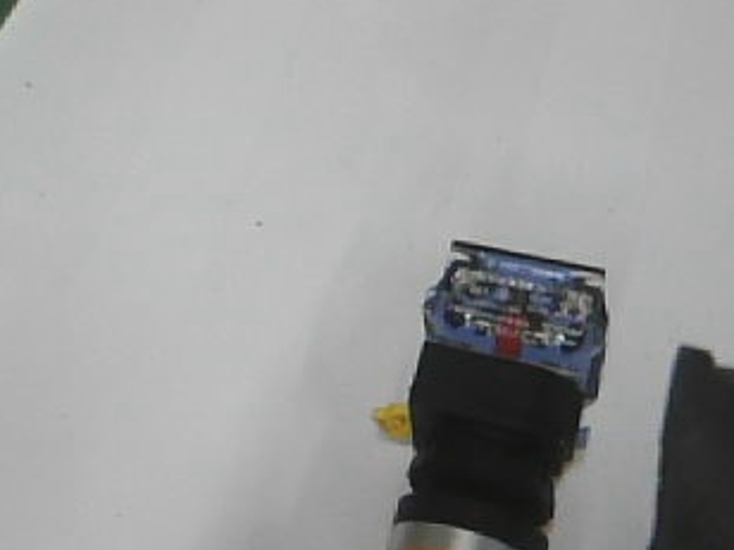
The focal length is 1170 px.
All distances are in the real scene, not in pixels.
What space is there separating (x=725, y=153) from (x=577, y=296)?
0.066 meters

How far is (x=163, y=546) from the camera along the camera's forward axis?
0.816 ft

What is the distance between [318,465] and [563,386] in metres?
0.058

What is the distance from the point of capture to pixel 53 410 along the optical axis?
26.4cm

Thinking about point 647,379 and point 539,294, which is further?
point 647,379

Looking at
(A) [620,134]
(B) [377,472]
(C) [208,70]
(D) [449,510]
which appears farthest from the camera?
(C) [208,70]

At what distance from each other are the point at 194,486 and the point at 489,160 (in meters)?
0.101

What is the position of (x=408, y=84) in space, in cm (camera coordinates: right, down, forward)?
(1.0, -4.8, 29.0)

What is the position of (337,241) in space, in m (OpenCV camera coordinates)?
(-0.007, -0.008, 0.275)

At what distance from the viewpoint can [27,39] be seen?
0.311m

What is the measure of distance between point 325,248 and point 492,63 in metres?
0.064

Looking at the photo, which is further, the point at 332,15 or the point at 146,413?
the point at 332,15

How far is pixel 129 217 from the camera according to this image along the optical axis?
0.283 meters

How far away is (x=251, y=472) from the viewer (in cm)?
25.3

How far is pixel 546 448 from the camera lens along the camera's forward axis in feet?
0.724

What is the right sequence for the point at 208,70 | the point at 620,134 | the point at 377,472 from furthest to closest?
the point at 208,70, the point at 620,134, the point at 377,472

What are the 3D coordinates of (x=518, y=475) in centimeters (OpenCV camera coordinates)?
(2.7, 3.6, 21.6)

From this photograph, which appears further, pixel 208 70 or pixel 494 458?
pixel 208 70

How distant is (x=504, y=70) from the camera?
288 mm

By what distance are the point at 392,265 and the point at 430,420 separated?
0.181ft

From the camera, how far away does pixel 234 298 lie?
0.271 meters

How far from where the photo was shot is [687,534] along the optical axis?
109mm
